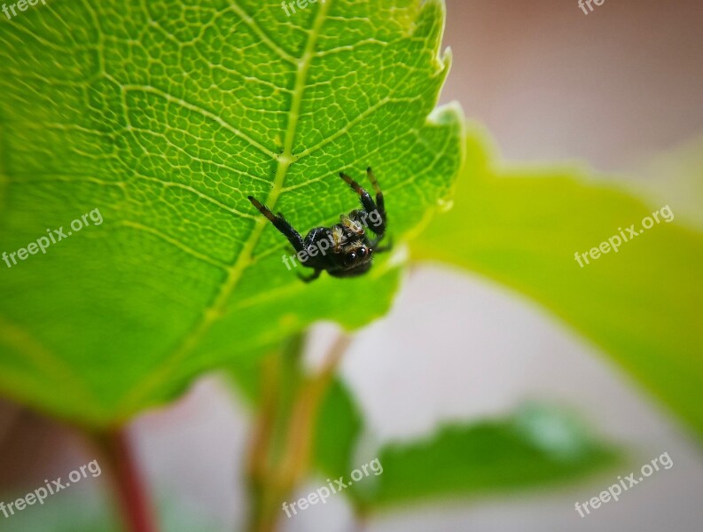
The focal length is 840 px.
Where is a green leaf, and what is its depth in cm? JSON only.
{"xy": [483, 459], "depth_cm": 9.5}
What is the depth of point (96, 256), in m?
0.061
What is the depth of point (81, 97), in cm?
5.2
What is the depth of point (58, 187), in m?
0.056
